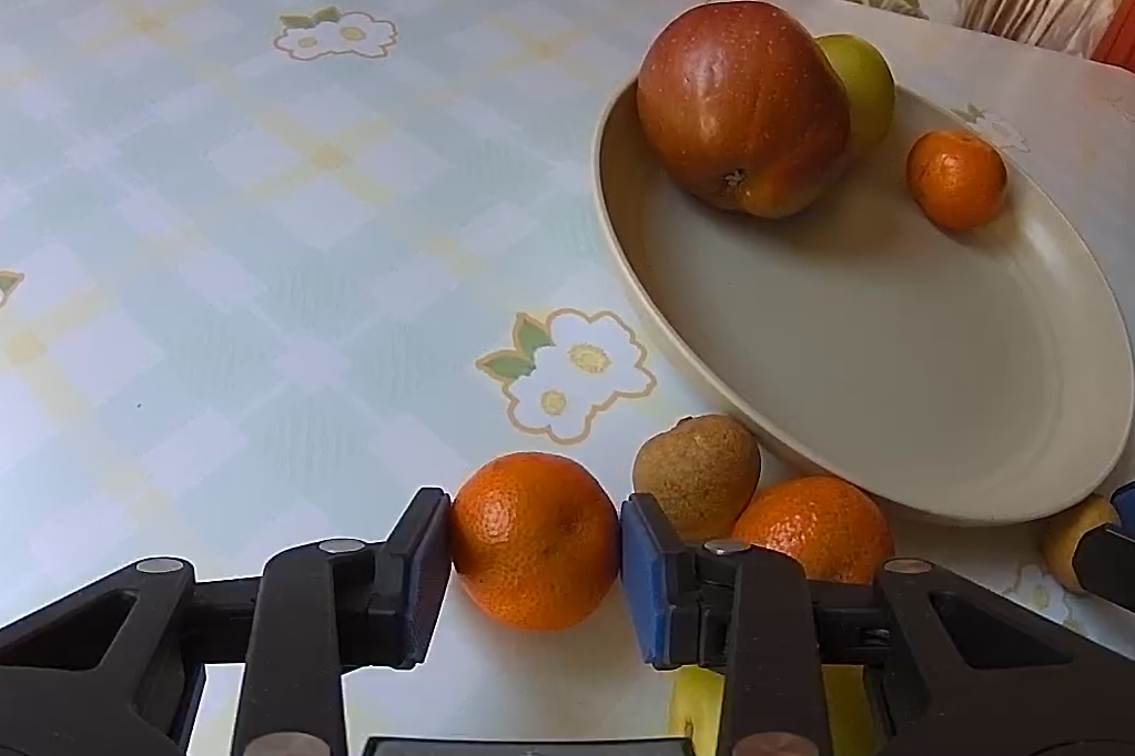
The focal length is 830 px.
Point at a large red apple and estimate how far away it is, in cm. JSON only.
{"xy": [741, 101], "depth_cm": 22.7}
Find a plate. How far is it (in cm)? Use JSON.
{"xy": [956, 376], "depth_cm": 23.7}
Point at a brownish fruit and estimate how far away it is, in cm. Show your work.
Pixel: (703, 466)
Edge pixels: (663, 432), (742, 511)
Apparent size = √((742 - 663)² + (511 - 432)²) = 112 px
True size ≈ 2.5 cm
Depth = focal length · true size / apparent size = 830 · 2.5 / 112 = 18.5 cm
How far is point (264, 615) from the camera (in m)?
0.08
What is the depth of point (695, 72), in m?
0.23
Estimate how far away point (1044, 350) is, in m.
0.25
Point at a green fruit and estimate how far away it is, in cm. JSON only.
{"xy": [864, 71], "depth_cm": 26.4}
